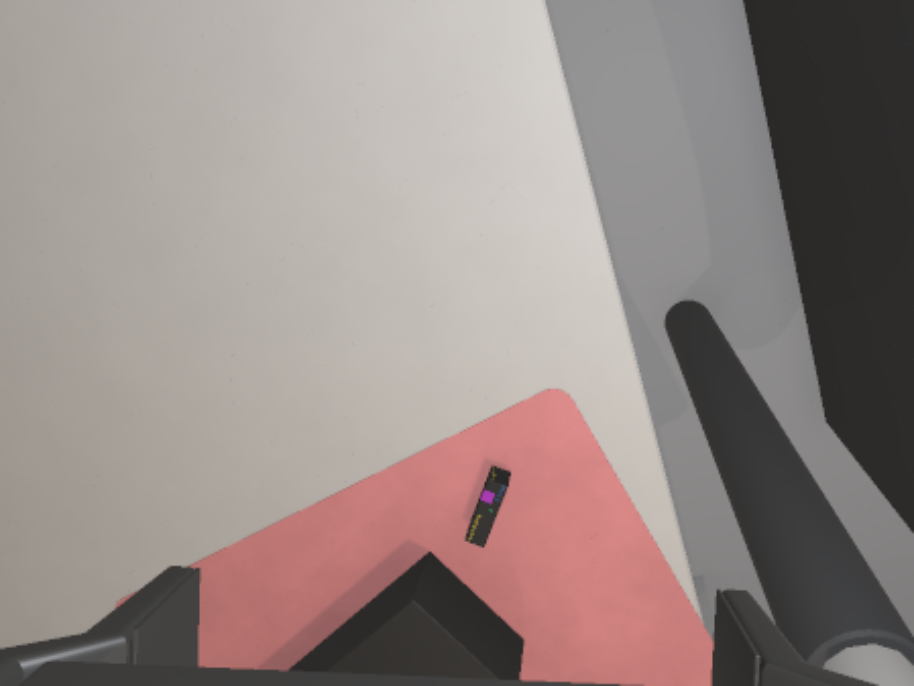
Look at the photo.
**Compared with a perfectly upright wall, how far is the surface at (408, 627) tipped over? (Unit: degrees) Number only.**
90

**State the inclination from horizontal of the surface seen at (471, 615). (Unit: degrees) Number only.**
90

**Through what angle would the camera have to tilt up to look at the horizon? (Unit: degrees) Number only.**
68

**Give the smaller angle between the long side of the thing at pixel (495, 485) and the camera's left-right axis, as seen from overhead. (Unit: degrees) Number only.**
72

